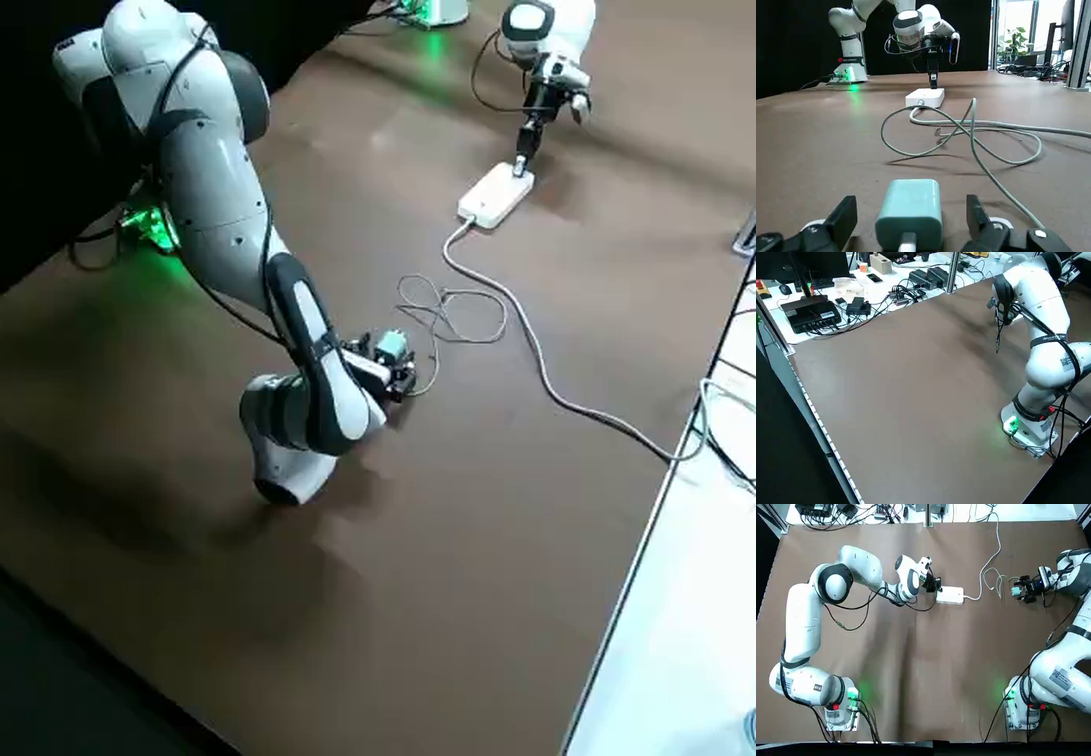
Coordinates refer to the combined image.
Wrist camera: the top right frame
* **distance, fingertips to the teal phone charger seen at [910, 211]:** 1.0 in.
